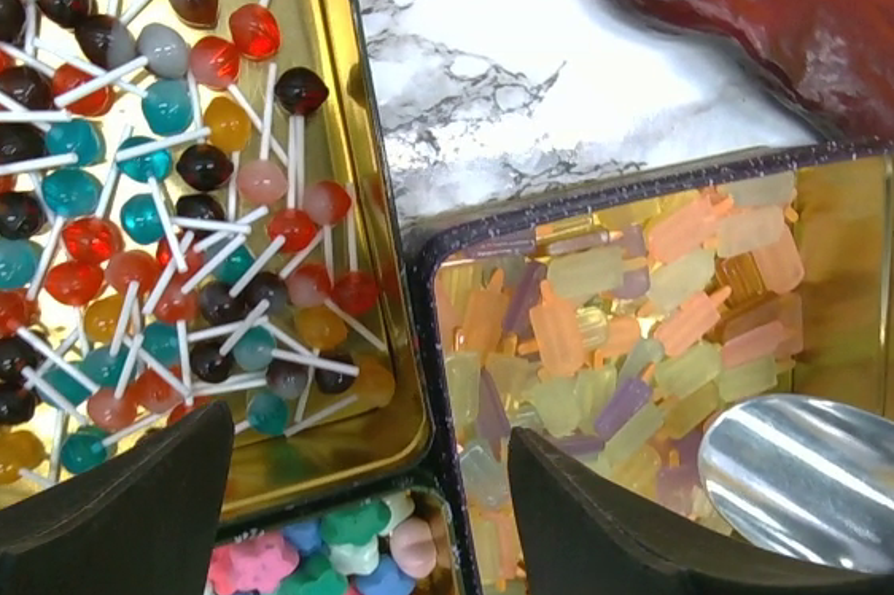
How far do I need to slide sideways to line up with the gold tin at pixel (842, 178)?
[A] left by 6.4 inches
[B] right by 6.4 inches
B
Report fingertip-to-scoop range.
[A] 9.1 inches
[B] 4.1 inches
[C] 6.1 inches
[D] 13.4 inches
C
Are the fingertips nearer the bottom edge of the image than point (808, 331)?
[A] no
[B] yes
B
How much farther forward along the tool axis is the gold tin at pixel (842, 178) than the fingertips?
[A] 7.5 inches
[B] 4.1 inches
B
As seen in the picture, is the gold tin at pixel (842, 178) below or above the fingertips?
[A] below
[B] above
B
